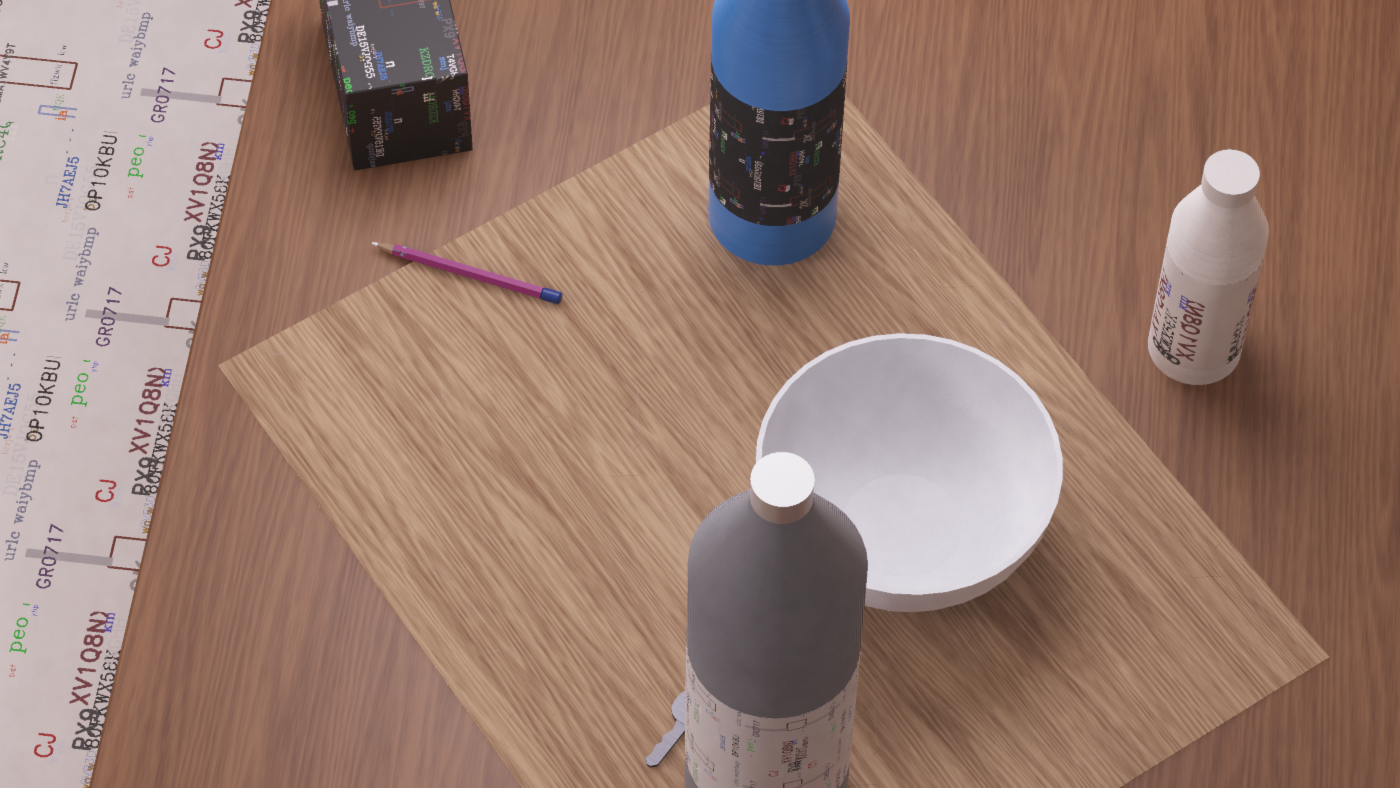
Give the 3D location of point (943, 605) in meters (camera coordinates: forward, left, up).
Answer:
(2.070, -0.131, -0.114)

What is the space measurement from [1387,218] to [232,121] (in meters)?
1.109

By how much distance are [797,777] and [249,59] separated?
4.195ft

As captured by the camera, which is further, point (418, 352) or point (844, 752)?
point (418, 352)

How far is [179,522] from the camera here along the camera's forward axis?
2153 millimetres

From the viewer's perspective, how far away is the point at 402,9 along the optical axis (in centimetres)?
225.6

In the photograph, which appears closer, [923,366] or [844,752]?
[844,752]

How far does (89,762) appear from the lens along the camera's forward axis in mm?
2745

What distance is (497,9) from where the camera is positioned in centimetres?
235.3

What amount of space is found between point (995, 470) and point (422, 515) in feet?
1.057

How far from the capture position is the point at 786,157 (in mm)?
2161

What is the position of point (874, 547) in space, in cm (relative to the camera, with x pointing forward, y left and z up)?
(214.3, -9.7, -8.6)

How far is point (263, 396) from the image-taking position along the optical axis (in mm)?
2198

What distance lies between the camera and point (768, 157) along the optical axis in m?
2.162

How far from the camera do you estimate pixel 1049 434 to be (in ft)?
6.915

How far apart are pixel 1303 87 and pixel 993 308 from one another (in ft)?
0.834
